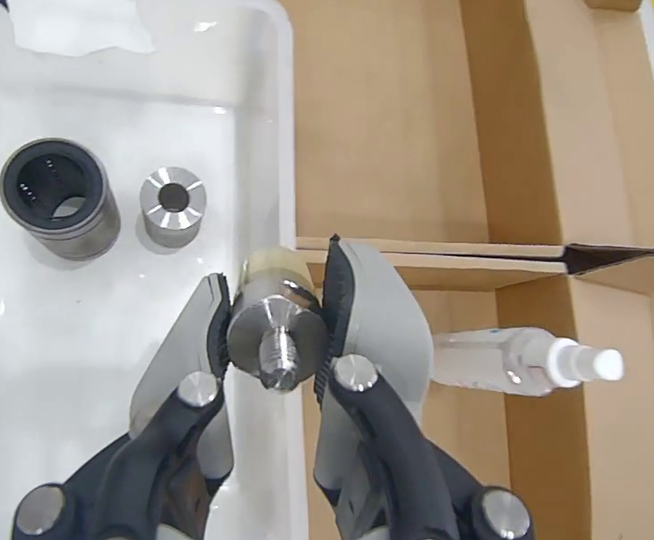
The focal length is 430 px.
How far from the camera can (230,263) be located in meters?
0.303

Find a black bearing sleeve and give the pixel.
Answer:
[58, 196]

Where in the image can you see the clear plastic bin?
[1,377]

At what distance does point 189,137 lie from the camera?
30.7 cm

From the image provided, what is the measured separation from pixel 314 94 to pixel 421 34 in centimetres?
12.8

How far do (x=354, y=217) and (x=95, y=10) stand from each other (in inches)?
8.39

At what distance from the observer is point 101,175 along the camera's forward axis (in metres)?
0.214

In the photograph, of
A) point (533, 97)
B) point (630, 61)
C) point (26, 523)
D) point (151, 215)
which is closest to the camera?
point (26, 523)

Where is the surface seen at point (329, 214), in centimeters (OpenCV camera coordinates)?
(-0.1, -4.3, 33.2)

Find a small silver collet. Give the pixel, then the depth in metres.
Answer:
[172,206], 0.252 metres

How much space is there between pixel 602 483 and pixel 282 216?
294 mm

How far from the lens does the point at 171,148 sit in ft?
0.987

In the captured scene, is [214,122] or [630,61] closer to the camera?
[214,122]

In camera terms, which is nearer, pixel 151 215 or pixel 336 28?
pixel 151 215

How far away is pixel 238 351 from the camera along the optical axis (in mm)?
111

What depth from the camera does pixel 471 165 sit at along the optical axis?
0.384 metres

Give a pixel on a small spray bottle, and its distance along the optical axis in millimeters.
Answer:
(522, 362), 248 millimeters

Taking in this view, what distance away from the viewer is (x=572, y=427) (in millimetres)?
305

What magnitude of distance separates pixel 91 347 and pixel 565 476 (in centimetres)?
33.8

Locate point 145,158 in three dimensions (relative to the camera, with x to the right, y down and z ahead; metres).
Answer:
(-0.130, -0.079, 0.294)

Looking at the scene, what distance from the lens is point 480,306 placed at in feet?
1.191
